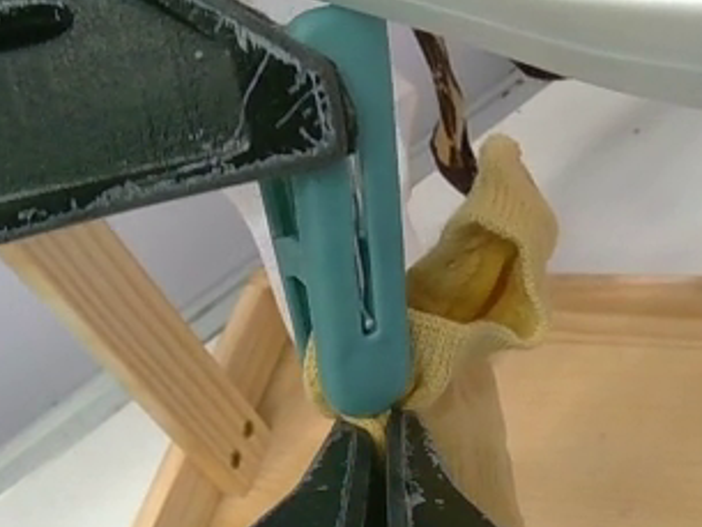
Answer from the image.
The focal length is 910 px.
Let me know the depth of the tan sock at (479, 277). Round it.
0.15 m

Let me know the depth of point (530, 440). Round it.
0.50 m

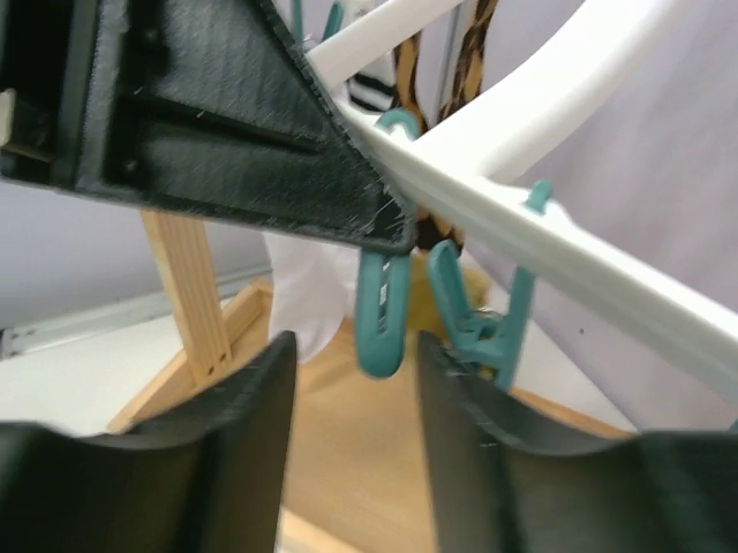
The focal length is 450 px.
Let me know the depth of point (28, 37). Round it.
0.08 m

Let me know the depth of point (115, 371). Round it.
0.52 m

